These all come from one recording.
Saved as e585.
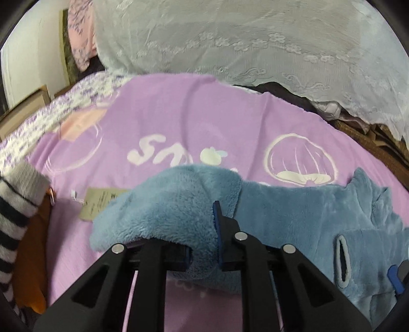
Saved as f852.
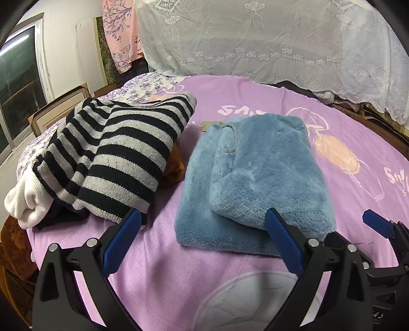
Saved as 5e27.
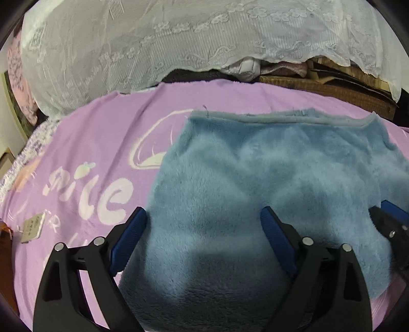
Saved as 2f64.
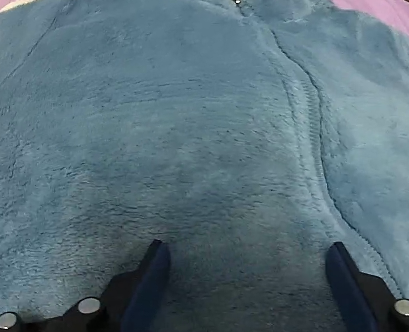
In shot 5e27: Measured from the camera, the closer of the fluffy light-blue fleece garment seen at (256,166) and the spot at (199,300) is the spot at (199,300).
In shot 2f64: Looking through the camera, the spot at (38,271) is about 3.6 inches away.
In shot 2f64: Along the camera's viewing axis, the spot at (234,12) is 8.0 inches out.
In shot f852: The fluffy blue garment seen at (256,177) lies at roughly 5.6 inches from the camera.
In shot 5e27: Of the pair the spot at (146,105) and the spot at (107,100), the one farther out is the spot at (107,100).
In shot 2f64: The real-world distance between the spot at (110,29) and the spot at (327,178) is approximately 5.9 inches.
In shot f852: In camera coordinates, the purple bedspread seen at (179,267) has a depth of 5.7 inches.
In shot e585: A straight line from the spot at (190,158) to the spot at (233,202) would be 3.8 inches long.
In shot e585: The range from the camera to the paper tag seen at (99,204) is 6.2 inches.
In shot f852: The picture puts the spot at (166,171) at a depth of 8.9 inches.
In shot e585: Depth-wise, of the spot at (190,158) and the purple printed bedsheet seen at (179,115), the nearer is the spot at (190,158).
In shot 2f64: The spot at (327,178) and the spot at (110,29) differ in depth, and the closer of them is the spot at (327,178).
